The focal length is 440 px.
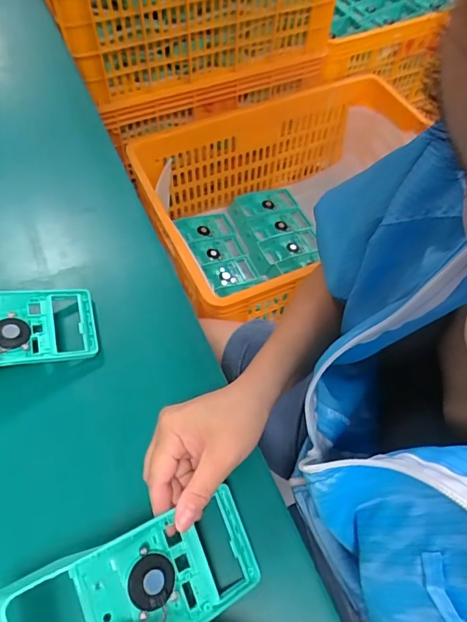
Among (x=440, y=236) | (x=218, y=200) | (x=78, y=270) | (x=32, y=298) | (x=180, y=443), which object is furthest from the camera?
(x=218, y=200)

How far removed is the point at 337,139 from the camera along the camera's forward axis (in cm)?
128.7

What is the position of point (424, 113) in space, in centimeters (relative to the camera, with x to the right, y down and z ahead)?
(69.5, -72.2, 161.7)

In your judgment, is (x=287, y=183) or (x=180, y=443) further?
(x=287, y=183)

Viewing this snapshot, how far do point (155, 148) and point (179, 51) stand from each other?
0.772 ft

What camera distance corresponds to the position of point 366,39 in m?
1.291

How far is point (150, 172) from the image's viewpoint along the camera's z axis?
3.591ft

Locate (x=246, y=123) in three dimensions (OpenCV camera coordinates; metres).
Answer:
(0.032, -0.460, 1.090)

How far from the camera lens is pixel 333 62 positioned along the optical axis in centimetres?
127.2

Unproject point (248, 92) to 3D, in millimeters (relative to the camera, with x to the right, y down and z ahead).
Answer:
(40, -594, 1206)

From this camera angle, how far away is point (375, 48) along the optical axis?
1323 mm

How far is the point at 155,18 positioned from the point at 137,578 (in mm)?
1044

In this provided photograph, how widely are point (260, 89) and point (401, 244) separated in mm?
1053

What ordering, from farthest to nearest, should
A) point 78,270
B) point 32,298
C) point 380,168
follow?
point 78,270, point 32,298, point 380,168

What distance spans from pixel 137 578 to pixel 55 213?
41.5 cm

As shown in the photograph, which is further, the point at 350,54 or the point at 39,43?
the point at 350,54

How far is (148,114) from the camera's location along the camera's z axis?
111.7cm

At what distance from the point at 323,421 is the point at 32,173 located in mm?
516

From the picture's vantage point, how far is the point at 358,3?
151.0cm

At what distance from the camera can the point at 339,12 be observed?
1479 mm

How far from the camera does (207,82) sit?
111.5 cm

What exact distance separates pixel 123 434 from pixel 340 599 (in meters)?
0.310

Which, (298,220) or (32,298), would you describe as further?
(298,220)
